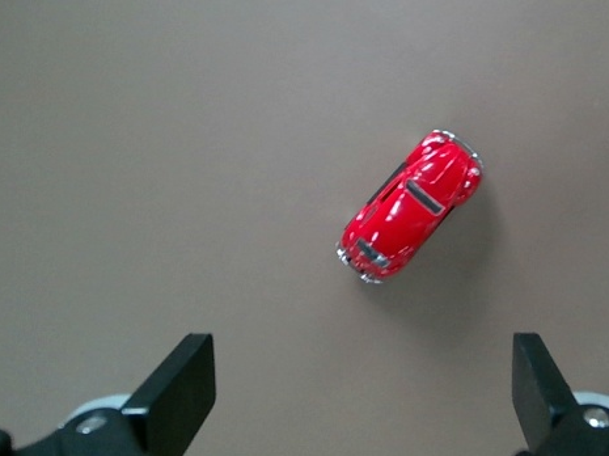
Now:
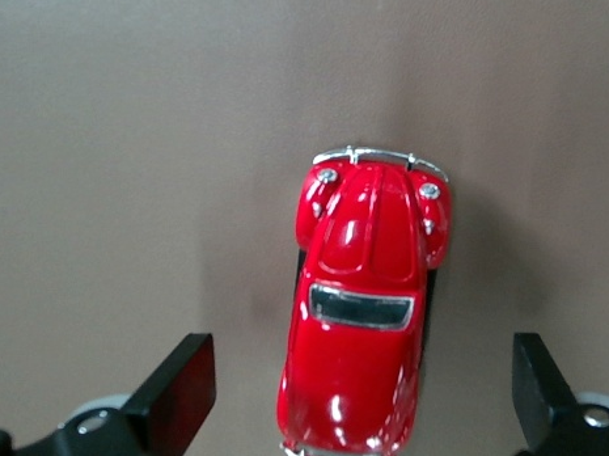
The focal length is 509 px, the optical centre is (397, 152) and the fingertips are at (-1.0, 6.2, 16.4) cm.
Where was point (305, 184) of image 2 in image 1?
[425, 138]
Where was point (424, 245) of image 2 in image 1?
[460, 191]
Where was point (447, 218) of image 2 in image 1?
[475, 187]
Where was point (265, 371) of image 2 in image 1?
[345, 211]
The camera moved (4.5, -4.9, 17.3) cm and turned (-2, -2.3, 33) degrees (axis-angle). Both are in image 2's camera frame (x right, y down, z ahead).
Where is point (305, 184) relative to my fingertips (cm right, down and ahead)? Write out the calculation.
Same point in image 1: (425, 138)
Lens distortion: small
Without the rotation = (425, 138) rotated by (2, 2.3, -33) degrees = (427, 102)
Shift in x = 427 - 305 = 122 px
Pixels from centre = 427 - 397 = 30 px
Depth = (focal length × move right - pixels from centre × move ahead) / shift = (509 × 4.5 - 30 × 17.3) / 122 = (2290.5 - 519) / 122 = 1771.5 / 122 = 14.5 cm
Right of the camera = (x - centre x) × depth / focal length = (305 - 397) × 14.5 / 509 = -2.6 cm
Down from the camera = (y - centre y) × depth / focal length = (184 - 152) × 14.5 / 509 = 0.9 cm
From the fingertips = (right, down, depth) - fingertips = (-2.6, 0.9, 14.5) - (-1.0, 6.2, 16.4) = (-1.6, -5.3, -1.9) cm
Between the fingers? no
